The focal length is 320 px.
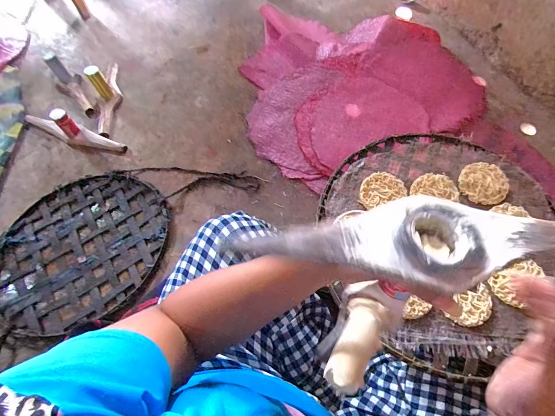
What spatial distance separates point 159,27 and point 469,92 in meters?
1.02

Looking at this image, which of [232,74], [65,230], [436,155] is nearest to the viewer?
[436,155]

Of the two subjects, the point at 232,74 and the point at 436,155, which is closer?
the point at 436,155

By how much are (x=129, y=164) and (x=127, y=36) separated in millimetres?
537

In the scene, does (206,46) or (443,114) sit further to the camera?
(206,46)

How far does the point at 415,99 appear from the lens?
2.881 ft

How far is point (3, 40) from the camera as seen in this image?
106.7 centimetres

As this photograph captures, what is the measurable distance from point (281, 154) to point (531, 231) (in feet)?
2.17

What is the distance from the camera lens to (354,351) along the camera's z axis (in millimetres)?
273

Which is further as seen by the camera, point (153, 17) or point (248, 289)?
point (153, 17)

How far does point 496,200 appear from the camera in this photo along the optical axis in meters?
0.49

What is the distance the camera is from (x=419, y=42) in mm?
935

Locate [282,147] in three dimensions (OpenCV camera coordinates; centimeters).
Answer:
(1.9, -15.8, 84.5)

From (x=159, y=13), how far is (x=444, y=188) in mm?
1161

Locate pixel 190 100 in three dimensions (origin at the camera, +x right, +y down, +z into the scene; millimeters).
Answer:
(-250, -314, 975)

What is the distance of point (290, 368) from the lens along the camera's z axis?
476mm

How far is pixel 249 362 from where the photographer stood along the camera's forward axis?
1.463 feet

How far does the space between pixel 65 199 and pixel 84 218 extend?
0.07 meters

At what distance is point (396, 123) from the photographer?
0.85 metres

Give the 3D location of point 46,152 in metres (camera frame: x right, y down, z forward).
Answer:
(-0.572, -0.137, 0.856)

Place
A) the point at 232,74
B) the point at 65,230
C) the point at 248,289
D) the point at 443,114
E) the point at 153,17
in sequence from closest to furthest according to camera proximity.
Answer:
the point at 248,289
the point at 65,230
the point at 443,114
the point at 232,74
the point at 153,17

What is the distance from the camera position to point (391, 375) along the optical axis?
18.03 inches

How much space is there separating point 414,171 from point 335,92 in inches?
18.18
